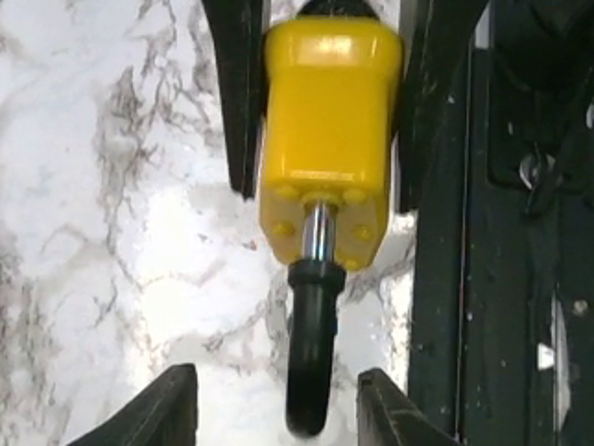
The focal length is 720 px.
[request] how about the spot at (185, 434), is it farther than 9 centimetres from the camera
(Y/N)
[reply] Y
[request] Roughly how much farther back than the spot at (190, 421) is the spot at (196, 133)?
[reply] roughly 36.4 centimetres
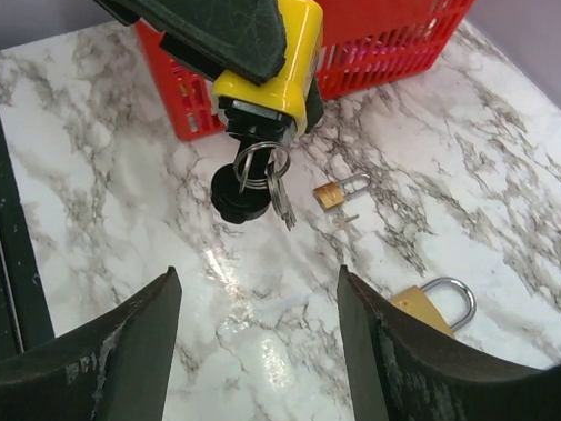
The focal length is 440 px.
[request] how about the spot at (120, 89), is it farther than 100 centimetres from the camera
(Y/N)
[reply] N
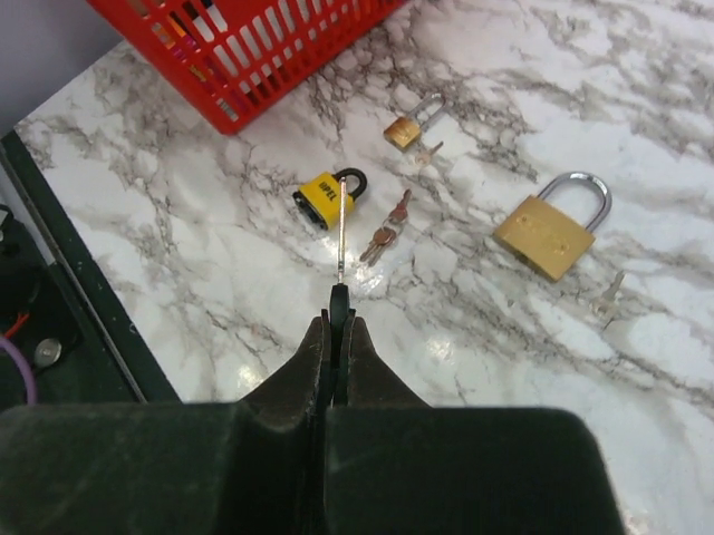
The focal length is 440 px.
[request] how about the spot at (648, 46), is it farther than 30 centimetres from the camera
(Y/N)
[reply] Y
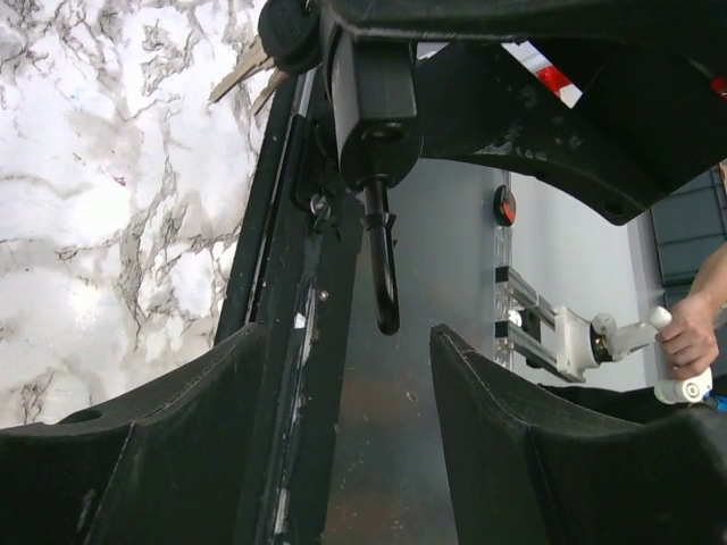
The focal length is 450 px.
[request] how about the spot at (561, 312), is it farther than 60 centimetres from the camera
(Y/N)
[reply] Y
